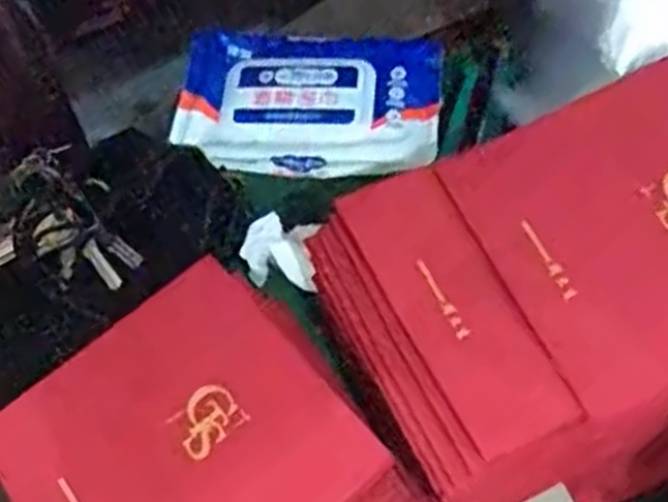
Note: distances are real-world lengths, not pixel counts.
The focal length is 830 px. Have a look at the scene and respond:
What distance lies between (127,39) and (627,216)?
0.30 metres

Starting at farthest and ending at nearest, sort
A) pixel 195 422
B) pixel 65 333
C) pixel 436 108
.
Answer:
pixel 436 108
pixel 65 333
pixel 195 422

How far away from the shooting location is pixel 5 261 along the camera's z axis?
460mm

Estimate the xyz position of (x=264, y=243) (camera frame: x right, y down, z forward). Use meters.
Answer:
(-0.038, -0.004, 0.452)

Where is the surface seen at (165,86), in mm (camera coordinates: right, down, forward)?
(-107, -105, 526)

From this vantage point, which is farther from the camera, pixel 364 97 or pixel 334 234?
pixel 364 97

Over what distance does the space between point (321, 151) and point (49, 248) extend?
16.6 centimetres

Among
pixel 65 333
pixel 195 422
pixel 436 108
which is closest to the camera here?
pixel 195 422

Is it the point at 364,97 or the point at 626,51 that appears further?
the point at 364,97

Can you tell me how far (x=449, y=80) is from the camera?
0.52 m

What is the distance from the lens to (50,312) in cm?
45.6

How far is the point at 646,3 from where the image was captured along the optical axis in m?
0.41

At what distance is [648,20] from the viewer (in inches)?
16.14

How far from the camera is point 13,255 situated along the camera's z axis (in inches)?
18.07

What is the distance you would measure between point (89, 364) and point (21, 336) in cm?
8.2

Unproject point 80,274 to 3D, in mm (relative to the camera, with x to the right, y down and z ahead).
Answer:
(-140, 13, 457)

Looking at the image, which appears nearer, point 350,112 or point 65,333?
point 65,333

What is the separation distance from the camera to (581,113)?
1.278 feet

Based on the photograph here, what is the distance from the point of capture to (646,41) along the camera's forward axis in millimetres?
411

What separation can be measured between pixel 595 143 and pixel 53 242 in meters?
0.29

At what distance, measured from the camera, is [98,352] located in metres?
0.40

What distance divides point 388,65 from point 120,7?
0.17 m

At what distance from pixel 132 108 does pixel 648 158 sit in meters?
0.32
